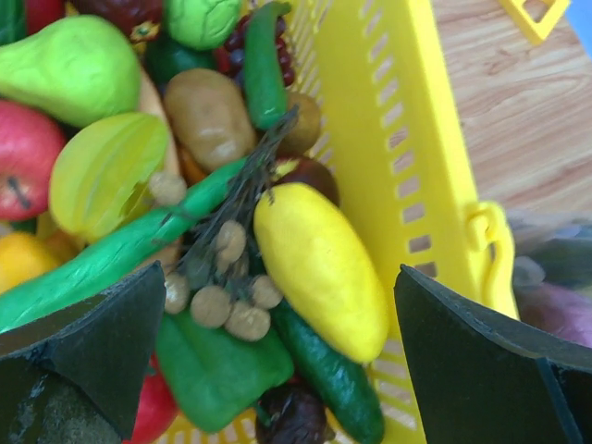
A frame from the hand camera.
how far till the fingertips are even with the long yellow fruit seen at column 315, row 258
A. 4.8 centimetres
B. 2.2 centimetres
A.
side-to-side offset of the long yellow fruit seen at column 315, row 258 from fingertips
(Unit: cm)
right: 1.9 centimetres
